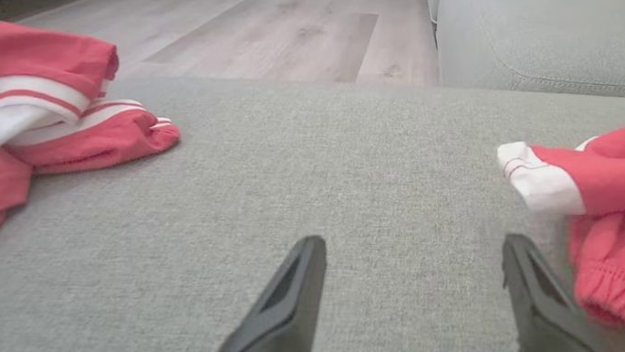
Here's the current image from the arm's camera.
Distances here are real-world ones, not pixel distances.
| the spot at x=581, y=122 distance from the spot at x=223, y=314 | 27.4 cm. |
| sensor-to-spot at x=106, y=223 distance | 24.1 cm. |
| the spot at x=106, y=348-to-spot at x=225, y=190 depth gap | 7.8 cm. |
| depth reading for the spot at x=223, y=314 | 18.2 cm. |
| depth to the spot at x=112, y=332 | 18.2 cm. |
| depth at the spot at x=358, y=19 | 218.8 cm. |
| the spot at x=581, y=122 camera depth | 29.8 cm. |
